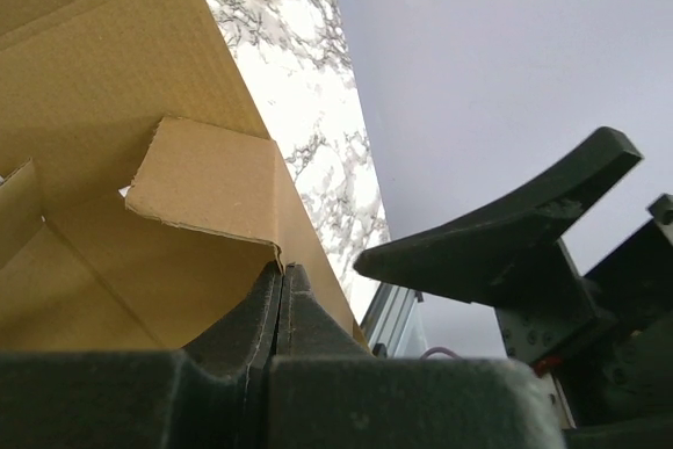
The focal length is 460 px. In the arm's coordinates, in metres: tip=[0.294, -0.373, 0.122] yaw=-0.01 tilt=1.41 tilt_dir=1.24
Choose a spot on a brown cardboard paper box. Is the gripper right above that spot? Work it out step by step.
Brown cardboard paper box: pixel (84, 70)
Going straight down, the gripper lands at: (94, 296)
Offset right in the image ≈ -0.063 m
Offset up in the image ≈ 0.048 m
Image right, in the arm's axes = (cos(yaw), sin(yaw)) = (cos(-0.01), sin(-0.01)) = (1.000, -0.010)
Image up, in the arm's axes = (-sin(yaw), cos(yaw)) = (0.010, 1.000)
Move = offset right × image right + offset up × image up = -0.063 × (1.000, -0.010) + 0.048 × (0.010, 1.000) = (-0.063, 0.049) m
Goal = tip + move = (0.294, -0.373) + (-0.063, 0.049) = (0.231, -0.324) m
Length of the move = √((-0.063)² + 0.049²) = 0.080 m
Lined up (within 0.02 m)? 0.080 ≥ 0.02, so no
